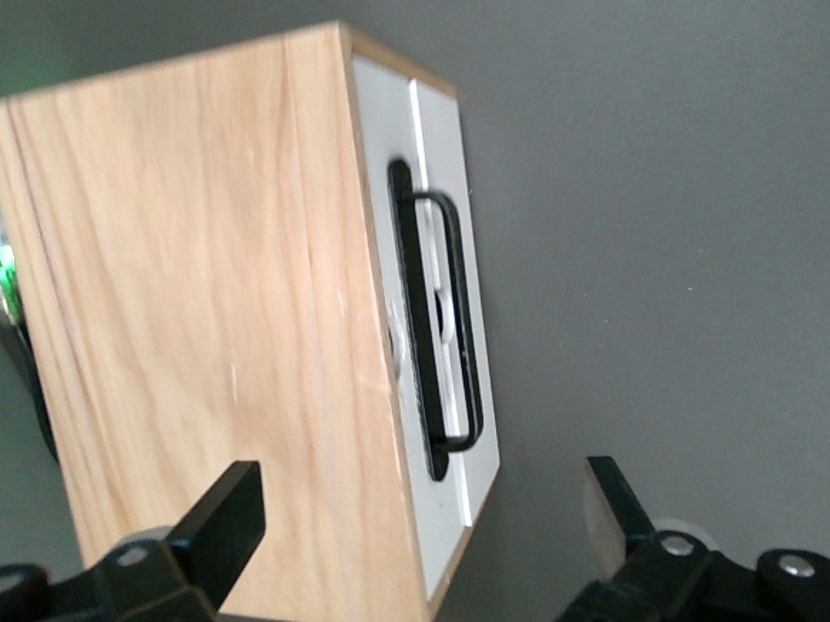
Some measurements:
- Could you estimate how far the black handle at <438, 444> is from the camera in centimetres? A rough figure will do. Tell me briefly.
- Somewhere near 35 centimeters.
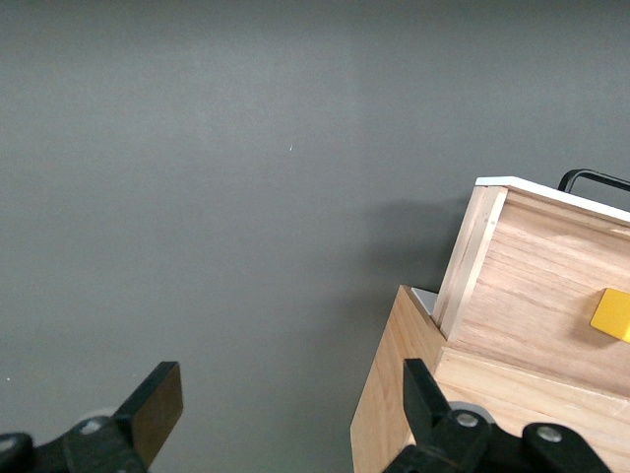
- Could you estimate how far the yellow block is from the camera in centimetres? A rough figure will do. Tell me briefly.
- Somewhere near 42 centimeters.
